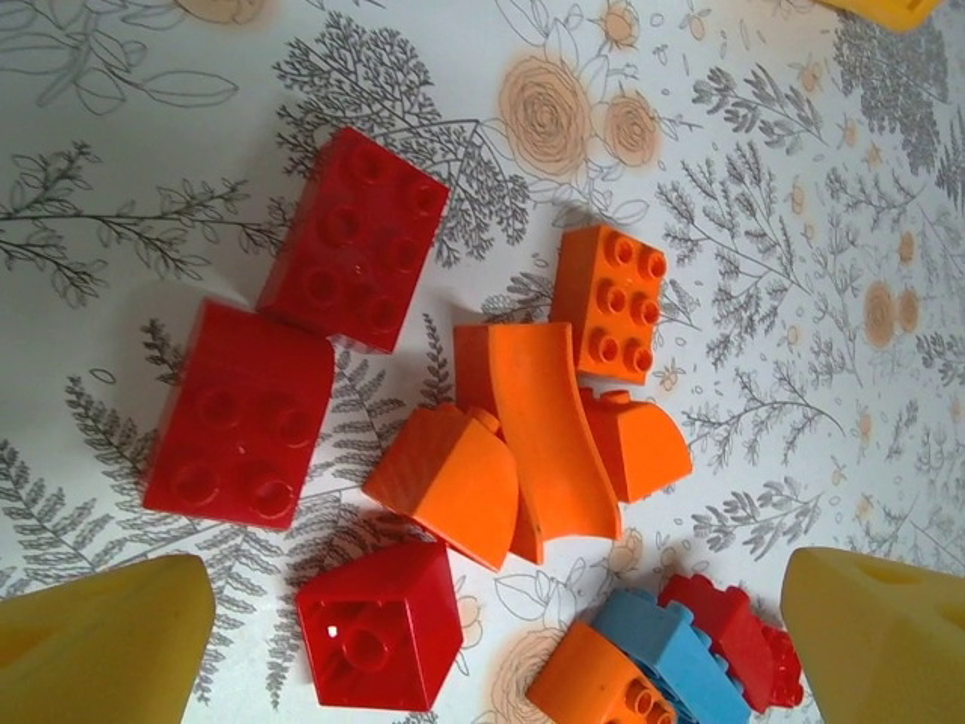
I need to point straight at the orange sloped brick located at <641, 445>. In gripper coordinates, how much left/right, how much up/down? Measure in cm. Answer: right 4.6 / down 3.1
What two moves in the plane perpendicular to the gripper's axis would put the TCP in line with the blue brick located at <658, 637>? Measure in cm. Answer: right 5.5 / down 9.7
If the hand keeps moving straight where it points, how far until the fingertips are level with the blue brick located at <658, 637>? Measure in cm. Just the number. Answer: 6.7
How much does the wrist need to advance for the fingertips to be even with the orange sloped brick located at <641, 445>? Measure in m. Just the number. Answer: 0.084
